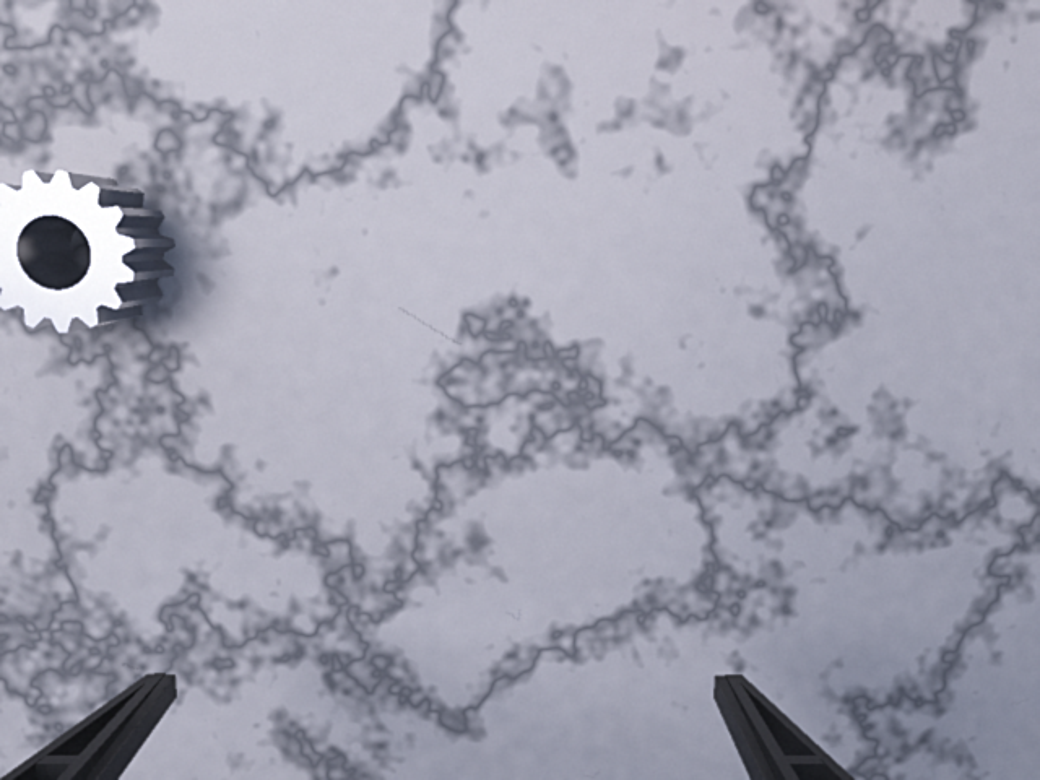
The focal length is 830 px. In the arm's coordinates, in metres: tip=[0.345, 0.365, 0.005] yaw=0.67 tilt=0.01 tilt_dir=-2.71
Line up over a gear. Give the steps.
Gear: at (49, 259)
Going straight down, the gripper lands at: (461, 589)
Offset right in the picture ≈ -0.084 m
Offset up in the picture ≈ 0.076 m
Picture right, in the arm's axes = (cos(yaw), sin(yaw)) = (cos(0.67), sin(0.67)) = (0.784, 0.621)
Picture up, in the arm's axes = (-sin(yaw), cos(yaw)) = (-0.621, 0.784)
Move = offset right × picture right + offset up × picture up = -0.084 × (0.784, 0.621) + 0.076 × (-0.621, 0.784) = (-0.113, 0.007) m
Target = tip + move = (0.345, 0.365) + (-0.113, 0.007) = (0.232, 0.372) m
Length of the move = √((-0.113)² + 0.007²) = 0.113 m
Lined up already (within 0.02 m)? 0.113 ≥ 0.02, so no
